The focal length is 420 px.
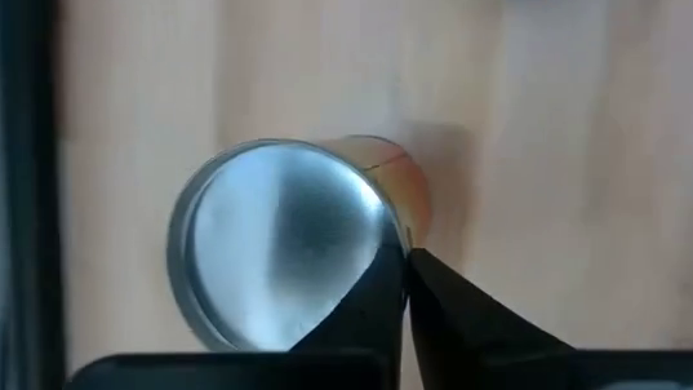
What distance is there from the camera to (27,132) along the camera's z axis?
23.2cm

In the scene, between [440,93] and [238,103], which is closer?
[440,93]

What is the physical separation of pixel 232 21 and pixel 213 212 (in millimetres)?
120

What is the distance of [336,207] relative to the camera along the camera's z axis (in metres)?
0.117

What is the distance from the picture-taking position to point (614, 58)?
0.547 ft

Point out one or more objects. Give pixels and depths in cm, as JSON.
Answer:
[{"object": "red-yellow labelled can", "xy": [278, 249], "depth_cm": 12.2}]

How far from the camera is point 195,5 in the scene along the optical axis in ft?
0.680

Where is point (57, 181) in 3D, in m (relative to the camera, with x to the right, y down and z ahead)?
(-0.164, -0.008, 0.243)

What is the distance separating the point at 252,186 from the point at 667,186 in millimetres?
169

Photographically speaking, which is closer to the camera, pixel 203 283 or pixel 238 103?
pixel 203 283

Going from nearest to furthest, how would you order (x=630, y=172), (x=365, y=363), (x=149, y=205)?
(x=365, y=363) < (x=630, y=172) < (x=149, y=205)

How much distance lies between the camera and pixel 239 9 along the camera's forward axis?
20.2 centimetres

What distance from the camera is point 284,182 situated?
119 mm

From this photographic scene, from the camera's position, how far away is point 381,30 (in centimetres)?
18.8

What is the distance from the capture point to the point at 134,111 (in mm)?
224

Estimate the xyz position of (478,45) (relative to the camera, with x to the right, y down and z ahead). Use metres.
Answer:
(0.057, -0.065, 0.179)

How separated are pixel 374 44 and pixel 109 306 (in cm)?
21.0

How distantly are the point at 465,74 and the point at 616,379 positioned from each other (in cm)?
16.6
